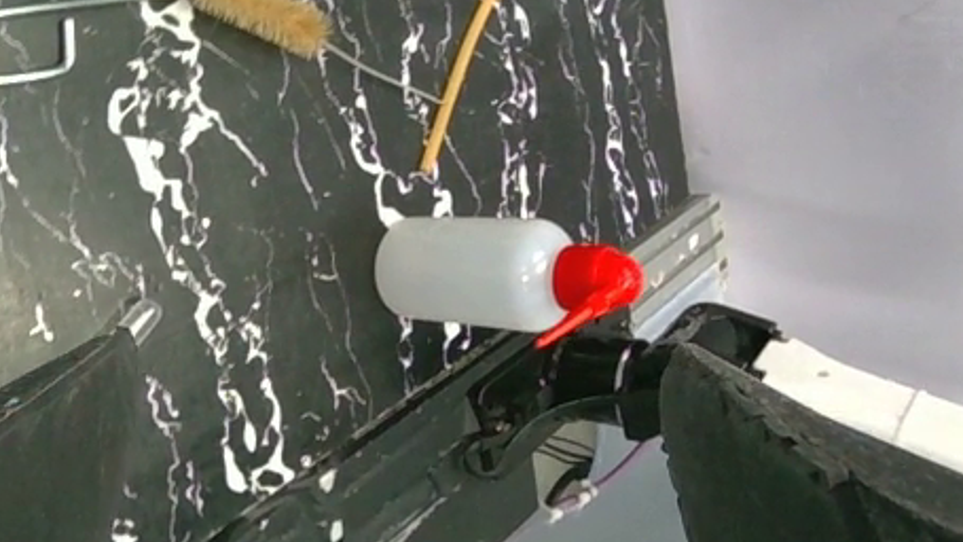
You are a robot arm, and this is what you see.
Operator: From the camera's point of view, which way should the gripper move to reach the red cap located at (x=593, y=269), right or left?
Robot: right
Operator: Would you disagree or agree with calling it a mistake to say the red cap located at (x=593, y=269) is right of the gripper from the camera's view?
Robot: disagree
